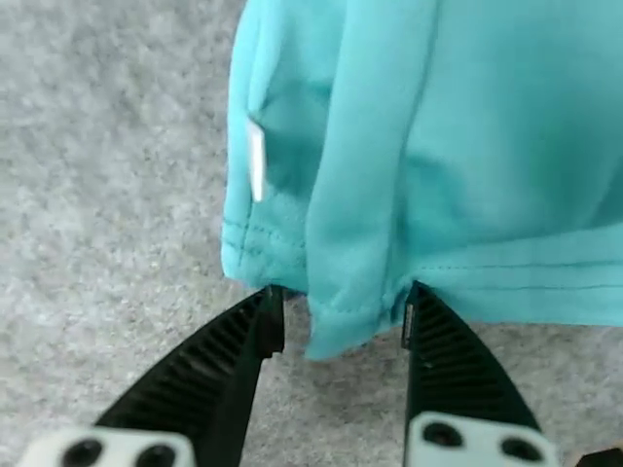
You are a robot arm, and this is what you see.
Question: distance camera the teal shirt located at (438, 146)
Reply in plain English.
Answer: The distance between the lens and the teal shirt located at (438, 146) is 11.8cm.

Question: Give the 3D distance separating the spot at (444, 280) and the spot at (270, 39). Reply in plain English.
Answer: The actual distance between the spot at (444, 280) and the spot at (270, 39) is close to 8.2cm.

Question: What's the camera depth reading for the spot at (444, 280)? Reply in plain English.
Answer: Along the camera's viewing axis, the spot at (444, 280) is 12.9cm out.

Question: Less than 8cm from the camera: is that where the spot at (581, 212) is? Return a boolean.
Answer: false

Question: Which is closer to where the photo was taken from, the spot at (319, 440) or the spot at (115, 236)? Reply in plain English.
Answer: Between the spot at (319, 440) and the spot at (115, 236), the one more in the foreground is the spot at (115, 236).

